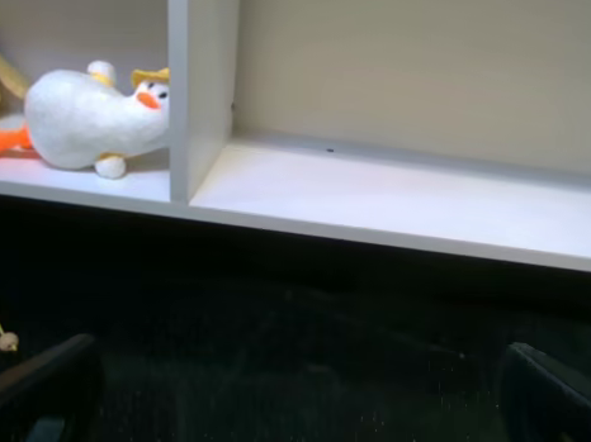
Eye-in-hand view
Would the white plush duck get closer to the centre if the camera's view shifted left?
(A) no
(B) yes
B
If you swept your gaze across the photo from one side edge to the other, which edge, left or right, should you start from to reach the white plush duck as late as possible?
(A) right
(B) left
A
